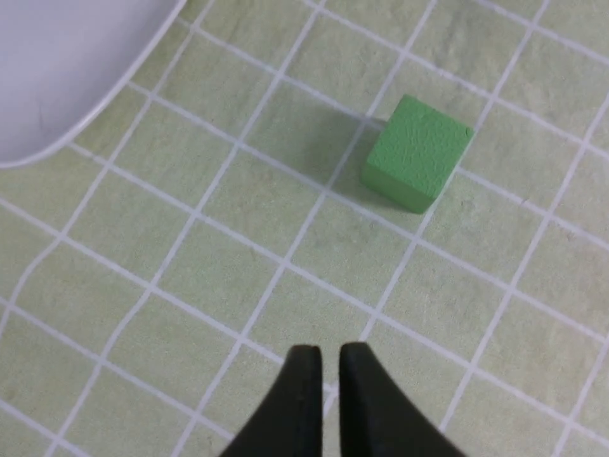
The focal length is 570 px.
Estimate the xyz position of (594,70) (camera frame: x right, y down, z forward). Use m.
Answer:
(0.140, -0.076, 0.281)

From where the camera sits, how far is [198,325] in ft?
0.859

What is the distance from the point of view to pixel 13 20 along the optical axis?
0.948 ft

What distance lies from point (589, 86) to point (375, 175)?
0.395 ft

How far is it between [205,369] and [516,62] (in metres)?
0.208

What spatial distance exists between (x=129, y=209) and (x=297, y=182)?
81 mm

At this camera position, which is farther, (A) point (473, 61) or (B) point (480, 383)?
(A) point (473, 61)

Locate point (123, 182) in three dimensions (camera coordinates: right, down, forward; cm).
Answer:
(-8.6, -2.2, 27.5)

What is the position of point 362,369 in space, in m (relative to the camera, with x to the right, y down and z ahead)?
(0.010, 0.025, 0.101)

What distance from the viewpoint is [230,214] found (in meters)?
0.271

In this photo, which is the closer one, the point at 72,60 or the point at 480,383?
the point at 480,383

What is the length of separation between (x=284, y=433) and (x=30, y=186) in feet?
0.780

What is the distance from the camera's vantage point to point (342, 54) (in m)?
0.286

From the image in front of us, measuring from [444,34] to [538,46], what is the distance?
46 mm

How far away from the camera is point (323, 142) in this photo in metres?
0.277

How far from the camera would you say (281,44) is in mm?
287

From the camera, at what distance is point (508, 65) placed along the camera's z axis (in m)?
0.283

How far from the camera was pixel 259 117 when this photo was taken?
28.0cm

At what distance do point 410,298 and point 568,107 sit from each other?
120mm

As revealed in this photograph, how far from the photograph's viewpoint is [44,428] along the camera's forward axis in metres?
0.255

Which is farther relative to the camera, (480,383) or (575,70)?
(575,70)
